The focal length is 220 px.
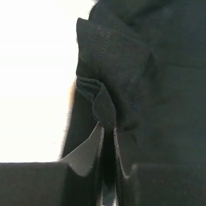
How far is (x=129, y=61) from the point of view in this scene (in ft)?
0.534

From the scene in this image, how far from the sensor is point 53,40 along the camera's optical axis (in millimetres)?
218

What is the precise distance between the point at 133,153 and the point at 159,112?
97mm

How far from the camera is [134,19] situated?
7.55 inches

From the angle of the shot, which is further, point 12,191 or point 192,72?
point 192,72

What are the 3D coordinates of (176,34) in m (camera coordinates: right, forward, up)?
(0.067, 0.192, 0.062)

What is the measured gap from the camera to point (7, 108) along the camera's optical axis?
224 mm

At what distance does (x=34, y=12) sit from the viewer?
22.1 cm

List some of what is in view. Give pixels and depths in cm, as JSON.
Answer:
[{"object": "black cloth", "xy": [199, 74], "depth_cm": 18.8}]

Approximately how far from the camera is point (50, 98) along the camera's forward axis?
0.219 m

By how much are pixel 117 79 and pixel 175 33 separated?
0.080 meters

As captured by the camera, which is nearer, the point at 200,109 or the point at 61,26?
the point at 200,109

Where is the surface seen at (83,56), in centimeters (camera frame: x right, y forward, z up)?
(-1.5, 16.1, 3.5)

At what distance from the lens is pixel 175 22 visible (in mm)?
193

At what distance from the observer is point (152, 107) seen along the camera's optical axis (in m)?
0.178

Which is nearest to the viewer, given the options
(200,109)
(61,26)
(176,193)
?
(176,193)

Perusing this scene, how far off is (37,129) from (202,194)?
0.679 feet

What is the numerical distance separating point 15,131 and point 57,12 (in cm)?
12.9
